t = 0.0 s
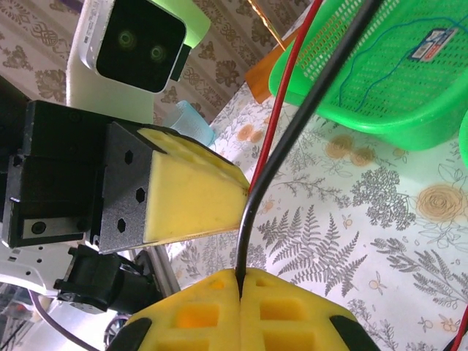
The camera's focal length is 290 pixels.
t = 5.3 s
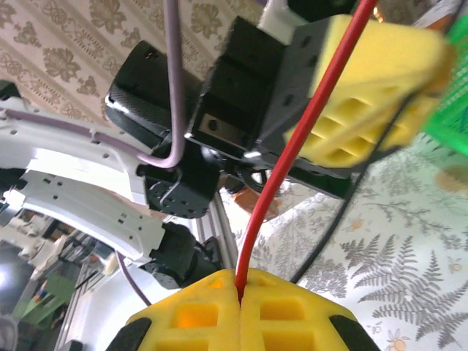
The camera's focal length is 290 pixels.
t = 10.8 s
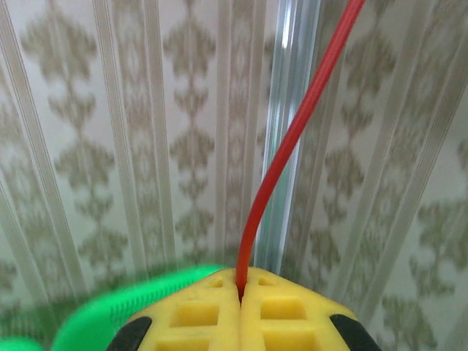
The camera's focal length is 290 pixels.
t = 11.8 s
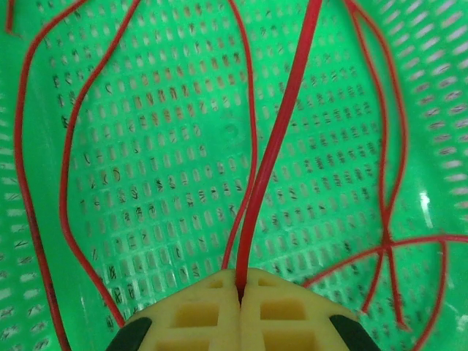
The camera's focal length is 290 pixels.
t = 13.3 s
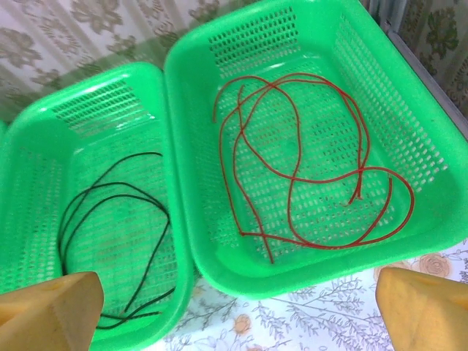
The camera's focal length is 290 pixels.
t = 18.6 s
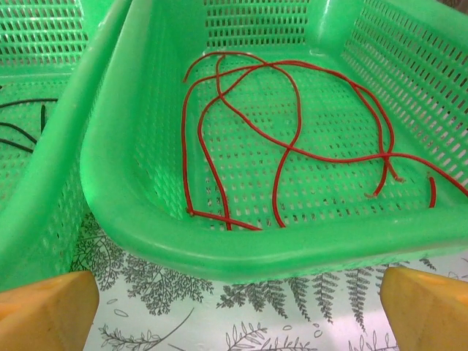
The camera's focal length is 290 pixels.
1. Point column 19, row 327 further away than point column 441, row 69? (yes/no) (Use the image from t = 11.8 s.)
no
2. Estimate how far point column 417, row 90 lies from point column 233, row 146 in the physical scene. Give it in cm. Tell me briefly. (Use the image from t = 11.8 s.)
Best guess: 10.5 centimetres.
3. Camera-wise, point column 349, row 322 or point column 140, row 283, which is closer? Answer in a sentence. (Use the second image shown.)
The closer one is point column 349, row 322.
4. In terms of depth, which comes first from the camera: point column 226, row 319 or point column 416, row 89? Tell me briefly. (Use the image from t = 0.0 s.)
Point column 226, row 319.
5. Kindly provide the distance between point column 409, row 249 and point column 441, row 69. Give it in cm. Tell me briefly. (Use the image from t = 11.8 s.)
~9.4 centimetres
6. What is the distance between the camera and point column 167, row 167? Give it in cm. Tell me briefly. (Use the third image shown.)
Depth: 41.1 centimetres.
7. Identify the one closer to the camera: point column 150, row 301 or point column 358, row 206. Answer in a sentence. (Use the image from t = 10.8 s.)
That's point column 358, row 206.
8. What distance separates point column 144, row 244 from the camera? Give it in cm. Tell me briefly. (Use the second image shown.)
About 40.6 centimetres.
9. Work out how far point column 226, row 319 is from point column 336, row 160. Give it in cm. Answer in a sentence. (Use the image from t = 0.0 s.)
It comes to 35.4 centimetres.
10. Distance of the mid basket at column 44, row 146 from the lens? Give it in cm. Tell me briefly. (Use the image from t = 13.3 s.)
Somewhere near 45.7 centimetres.
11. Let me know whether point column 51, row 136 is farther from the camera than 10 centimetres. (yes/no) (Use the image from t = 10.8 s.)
yes
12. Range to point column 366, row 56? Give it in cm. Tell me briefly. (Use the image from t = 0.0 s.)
Looks like 44.5 centimetres.
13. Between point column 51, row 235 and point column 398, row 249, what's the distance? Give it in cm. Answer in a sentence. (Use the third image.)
I get 43.4 centimetres.
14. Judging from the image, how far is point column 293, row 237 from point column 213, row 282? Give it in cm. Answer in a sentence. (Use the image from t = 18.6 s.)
It's about 9.8 centimetres.
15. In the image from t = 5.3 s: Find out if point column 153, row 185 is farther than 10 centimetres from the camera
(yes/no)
yes
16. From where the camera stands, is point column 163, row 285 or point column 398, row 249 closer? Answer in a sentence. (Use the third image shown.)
It's point column 398, row 249.
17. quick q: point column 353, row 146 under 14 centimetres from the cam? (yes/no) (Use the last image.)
no
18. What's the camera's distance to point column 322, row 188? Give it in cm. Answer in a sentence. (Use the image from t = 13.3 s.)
That's 36.2 centimetres.
